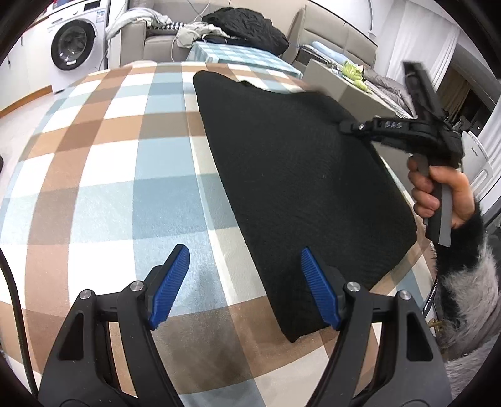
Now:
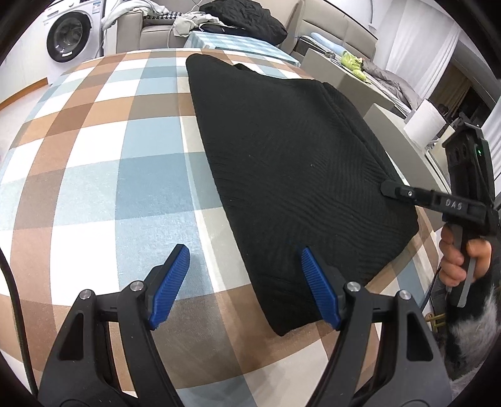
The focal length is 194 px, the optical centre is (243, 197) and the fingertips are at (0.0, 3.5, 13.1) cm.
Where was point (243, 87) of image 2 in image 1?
[249, 104]
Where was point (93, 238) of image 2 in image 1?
[112, 256]
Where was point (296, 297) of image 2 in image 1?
[305, 304]
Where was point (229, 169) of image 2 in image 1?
[241, 186]
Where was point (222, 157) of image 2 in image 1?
[234, 175]
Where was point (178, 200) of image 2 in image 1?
[192, 221]
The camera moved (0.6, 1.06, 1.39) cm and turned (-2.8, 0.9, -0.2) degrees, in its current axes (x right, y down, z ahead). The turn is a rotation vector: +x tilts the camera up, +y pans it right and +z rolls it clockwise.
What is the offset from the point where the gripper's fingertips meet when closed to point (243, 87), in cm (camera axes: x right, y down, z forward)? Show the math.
Match in image 1: (249, 104)
Lens distortion: too large to triangulate
Estimated depth ≈ 27.4 cm
Right of the camera ≈ -0.1 cm
Down from the camera ≈ -17.6 cm
From the fingertips = (right, down, depth) - fingertips = (-0.1, -17.6, 27.4) - (0.0, 3.5, 13.1) = (-0.1, -21.1, 14.3) cm
Would closing now pinch that exact spot? no
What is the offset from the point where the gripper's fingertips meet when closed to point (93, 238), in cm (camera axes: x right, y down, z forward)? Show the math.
Match in image 1: (112, 256)
Lens distortion: too large to triangulate
Estimated depth ≈ 12.0 cm
Right of the camera ≈ -12.2 cm
Down from the camera ≈ 3.3 cm
From the fingertips = (right, down, depth) - fingertips = (-12.2, 3.3, 12.0) - (0.0, 3.5, 13.1) = (-12.2, -0.2, -1.1) cm
Would closing now pinch that exact spot? no
